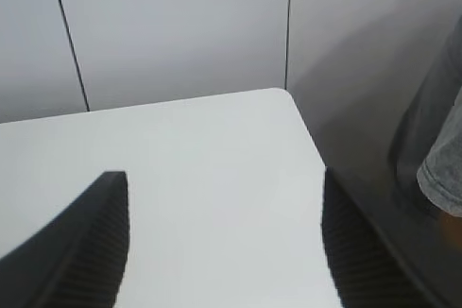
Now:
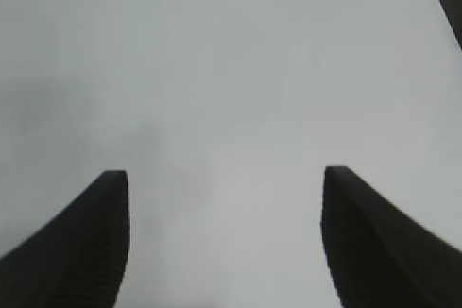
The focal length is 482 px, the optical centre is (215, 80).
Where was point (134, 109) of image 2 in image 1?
hidden
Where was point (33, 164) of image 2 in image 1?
out of view
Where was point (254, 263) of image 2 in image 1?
out of view
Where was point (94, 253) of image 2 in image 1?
on the gripper
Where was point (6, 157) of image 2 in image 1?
out of view
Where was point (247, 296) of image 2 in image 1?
out of view
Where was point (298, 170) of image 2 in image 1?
out of view
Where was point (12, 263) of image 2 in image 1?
on the gripper
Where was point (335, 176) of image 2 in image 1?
on the gripper
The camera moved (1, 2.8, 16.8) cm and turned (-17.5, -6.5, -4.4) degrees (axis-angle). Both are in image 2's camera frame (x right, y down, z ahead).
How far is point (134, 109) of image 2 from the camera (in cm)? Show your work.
Match in image 1: hidden, so can't triangulate
Depth ~ 38.5 cm
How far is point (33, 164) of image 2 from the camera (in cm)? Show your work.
Match in image 1: out of view, so can't triangulate
Depth ~ 35.7 cm
